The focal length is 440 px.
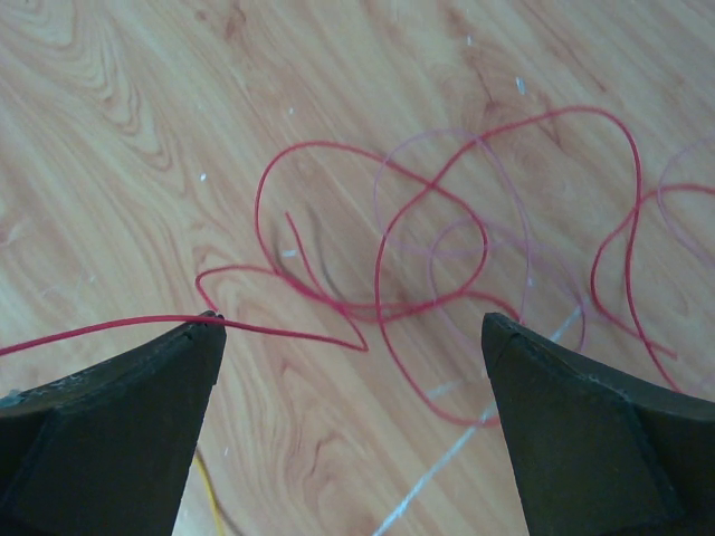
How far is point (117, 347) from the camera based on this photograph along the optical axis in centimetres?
21.8

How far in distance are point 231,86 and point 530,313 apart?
0.206 metres

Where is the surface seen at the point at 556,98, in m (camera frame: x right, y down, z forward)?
(0.115, -0.094, 0.245)

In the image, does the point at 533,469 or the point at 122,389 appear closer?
the point at 122,389

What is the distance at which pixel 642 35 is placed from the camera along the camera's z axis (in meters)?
0.252

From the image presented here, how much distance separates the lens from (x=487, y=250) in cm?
22.8

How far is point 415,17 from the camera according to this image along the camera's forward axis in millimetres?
256

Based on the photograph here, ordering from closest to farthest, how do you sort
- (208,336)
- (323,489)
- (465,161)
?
(208,336), (323,489), (465,161)

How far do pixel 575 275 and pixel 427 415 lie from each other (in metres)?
0.106

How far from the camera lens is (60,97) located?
0.808 ft

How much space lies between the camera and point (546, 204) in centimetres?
23.3

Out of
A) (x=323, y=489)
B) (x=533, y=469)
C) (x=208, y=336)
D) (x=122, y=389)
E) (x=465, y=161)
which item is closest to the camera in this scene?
(x=122, y=389)

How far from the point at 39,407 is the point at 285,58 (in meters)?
0.232

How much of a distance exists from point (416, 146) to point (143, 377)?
19.0cm

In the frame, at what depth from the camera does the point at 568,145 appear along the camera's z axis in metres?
0.239

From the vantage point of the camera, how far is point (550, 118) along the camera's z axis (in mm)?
242

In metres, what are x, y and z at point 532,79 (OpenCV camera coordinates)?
(0.102, -0.106, 0.247)

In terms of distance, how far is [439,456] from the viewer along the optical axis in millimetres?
208

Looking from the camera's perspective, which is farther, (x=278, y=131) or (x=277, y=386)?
(x=278, y=131)

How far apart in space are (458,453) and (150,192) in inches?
8.22

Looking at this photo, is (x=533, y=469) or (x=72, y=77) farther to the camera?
(x=72, y=77)

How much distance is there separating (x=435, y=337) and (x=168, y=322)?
13.6cm

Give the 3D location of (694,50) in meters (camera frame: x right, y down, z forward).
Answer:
(0.198, -0.125, 0.250)
